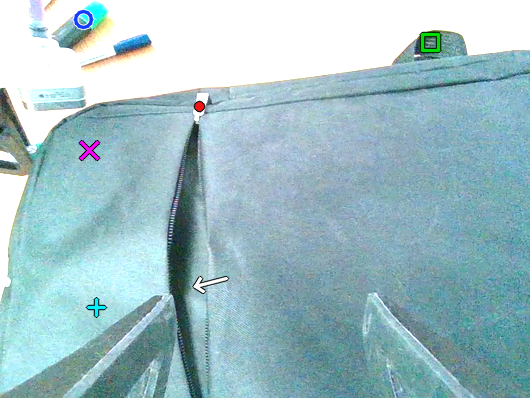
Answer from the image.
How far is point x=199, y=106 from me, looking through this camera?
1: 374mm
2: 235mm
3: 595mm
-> 2: 235mm
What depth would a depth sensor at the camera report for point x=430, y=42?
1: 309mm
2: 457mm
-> 1: 309mm
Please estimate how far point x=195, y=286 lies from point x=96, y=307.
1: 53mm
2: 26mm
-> 1: 53mm
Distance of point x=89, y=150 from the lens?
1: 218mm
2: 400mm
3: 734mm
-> 1: 218mm
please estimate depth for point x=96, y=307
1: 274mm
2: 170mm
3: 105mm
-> 2: 170mm
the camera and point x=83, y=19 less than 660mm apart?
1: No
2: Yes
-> 2: Yes
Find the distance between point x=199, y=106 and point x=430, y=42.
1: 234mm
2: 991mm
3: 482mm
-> 1: 234mm
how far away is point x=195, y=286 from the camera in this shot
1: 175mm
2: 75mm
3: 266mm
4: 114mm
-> 1: 175mm
